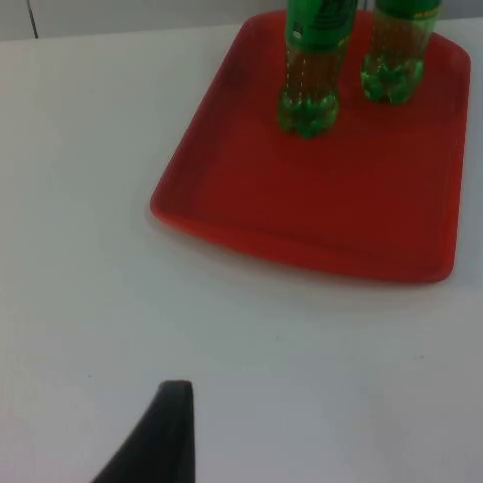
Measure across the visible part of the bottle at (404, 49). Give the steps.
Real size ≈ 5.2 cm
Opposite edges: (372, 42), (424, 54)
Apparent size = √((424 - 372)² + (54 - 42)²) = 53 px
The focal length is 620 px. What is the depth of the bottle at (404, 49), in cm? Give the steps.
Depth = focal length · real size / apparent size = 620 · 5.2 / 53 = 60.8 cm
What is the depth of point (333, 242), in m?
0.52
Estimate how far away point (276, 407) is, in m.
0.43
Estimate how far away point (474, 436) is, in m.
0.41
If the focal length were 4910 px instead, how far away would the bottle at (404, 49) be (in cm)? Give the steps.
Depth = focal length · real size / apparent size = 4910 · 5.2 / 53 = 481.7 cm
